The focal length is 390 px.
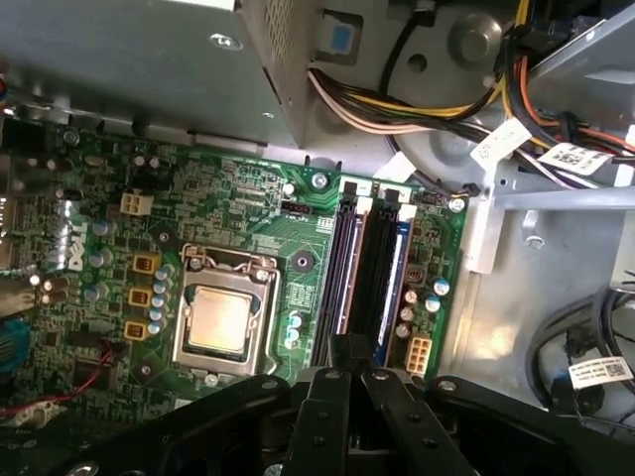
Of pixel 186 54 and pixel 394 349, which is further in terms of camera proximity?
pixel 394 349

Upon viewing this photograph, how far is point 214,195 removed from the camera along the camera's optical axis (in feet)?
0.679

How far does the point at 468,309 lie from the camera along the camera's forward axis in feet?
0.740

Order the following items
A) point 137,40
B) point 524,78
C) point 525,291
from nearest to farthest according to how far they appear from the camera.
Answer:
1. point 137,40
2. point 524,78
3. point 525,291

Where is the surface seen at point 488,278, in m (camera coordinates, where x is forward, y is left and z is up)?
(0.224, -0.098, -0.020)

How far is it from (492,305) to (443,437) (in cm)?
16.2

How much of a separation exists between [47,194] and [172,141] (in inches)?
2.87

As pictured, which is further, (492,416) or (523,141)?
(523,141)

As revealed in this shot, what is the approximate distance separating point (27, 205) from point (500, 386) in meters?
0.285

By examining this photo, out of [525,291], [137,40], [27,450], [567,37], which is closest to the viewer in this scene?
[137,40]

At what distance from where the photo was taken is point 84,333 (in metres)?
0.214

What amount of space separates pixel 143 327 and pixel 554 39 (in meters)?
0.223

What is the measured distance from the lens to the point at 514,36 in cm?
14.9

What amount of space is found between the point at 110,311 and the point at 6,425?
0.258ft

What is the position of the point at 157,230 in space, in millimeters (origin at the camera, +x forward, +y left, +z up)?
(208, 86, 6)

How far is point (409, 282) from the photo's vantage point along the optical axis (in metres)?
0.201

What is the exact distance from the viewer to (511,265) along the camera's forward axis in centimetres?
22.3

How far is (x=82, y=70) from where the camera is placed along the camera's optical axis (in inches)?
4.69

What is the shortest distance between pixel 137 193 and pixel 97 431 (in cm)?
12.9

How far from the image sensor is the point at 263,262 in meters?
0.205

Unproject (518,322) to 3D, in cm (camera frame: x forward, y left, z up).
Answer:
(22.7, -11.6, -4.7)

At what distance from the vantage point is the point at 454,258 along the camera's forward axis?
0.682ft

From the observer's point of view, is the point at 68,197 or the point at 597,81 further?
the point at 68,197
